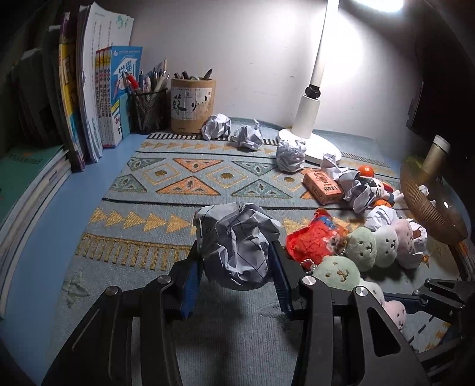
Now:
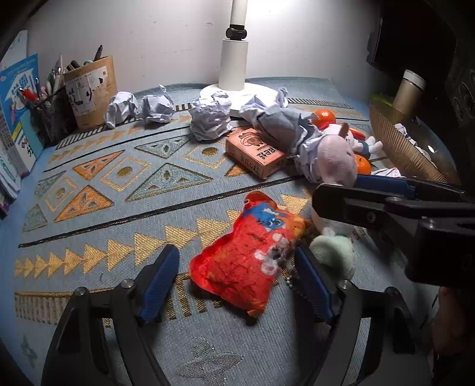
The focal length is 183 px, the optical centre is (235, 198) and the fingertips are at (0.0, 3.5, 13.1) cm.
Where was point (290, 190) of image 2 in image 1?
[338, 215]
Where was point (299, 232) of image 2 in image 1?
[345, 234]
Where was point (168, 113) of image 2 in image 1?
[258, 143]
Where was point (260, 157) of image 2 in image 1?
[324, 189]
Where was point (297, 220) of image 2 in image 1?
[345, 229]
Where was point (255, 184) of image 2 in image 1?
[318, 206]
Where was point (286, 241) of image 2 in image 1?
[339, 236]
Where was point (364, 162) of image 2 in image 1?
[388, 207]
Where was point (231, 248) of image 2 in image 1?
[309, 234]
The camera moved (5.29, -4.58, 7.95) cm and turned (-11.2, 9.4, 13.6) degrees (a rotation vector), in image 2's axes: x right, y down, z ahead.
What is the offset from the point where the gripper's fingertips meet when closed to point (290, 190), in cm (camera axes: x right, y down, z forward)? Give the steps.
Match in image 1: (338, 215)
Lens distortion: large, but it has little effect on this depth
With the camera's turn undone = (338, 215) rotated by (11.2, -9.4, -13.6) degrees = (300, 160)
Disparity in y = 160 − 190 = -30 px
Pixels from centre = 160 − 198 = -38 px
Depth = (focal length × move down − pixels from centre × move ahead) / disparity = (183 × (-4.58) − (-38) × 7.95) / (-30) = (-838.14 − (-302.1)) / (-30) = -536.04 / (-30) = 17.9 cm
Right of the camera ≈ 5.6 cm
Down from the camera ≈ -0.7 cm
Offset = (right, down, depth) − fingertips = (5.6, -0.7, 17.9) − (0.0, 3.5, 13.1) = (5.6, -4.2, 4.8) cm
Is that point where the fingertips would close? no
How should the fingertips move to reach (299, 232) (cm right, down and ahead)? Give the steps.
Match in image 1: (345, 234)
Lens distortion: large, but it has little effect on this depth
With the camera's turn undone = (345, 234) rotated by (11.2, -9.4, -13.6) degrees = (308, 176)
Disparity in y = 176 − 232 = -56 px
Pixels from centre = 176 − 198 = -22 px
Depth = (focal length × move down − pixels from centre × move ahead) / disparity = (183 × (-4.58) − (-22) × 7.95) / (-56) = (-838.14 − (-174.9)) / (-56) = -663.24 / (-56) = 11.8 cm
Right of the camera ≈ 4.4 cm
Down from the camera ≈ 2.4 cm
Offset = (right, down, depth) − fingertips = (4.4, 2.4, 11.8) − (0.0, 3.5, 13.1) = (4.4, -1.1, -1.3) cm
Is that point where the fingertips would close? maybe
